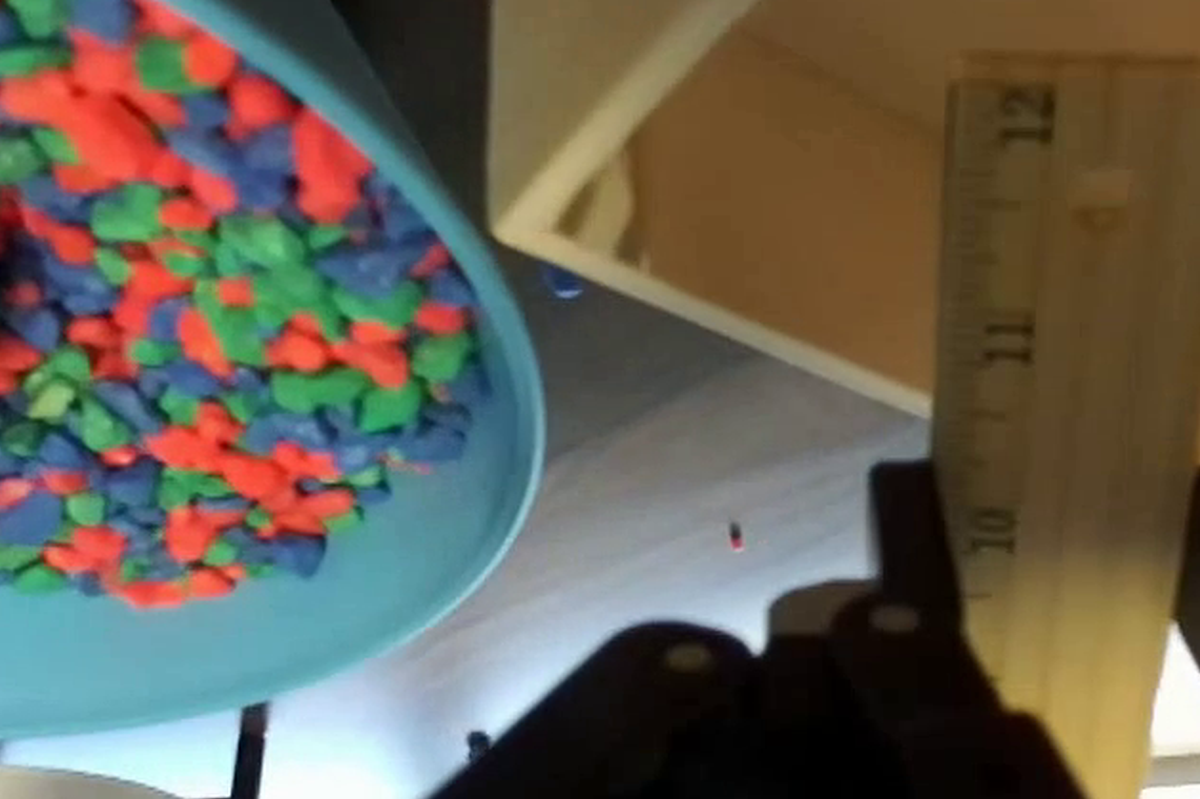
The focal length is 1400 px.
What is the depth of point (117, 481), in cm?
20.2
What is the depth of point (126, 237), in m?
0.17
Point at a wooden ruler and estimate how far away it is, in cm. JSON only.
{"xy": [1092, 138], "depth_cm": 13.6}
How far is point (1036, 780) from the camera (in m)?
0.10
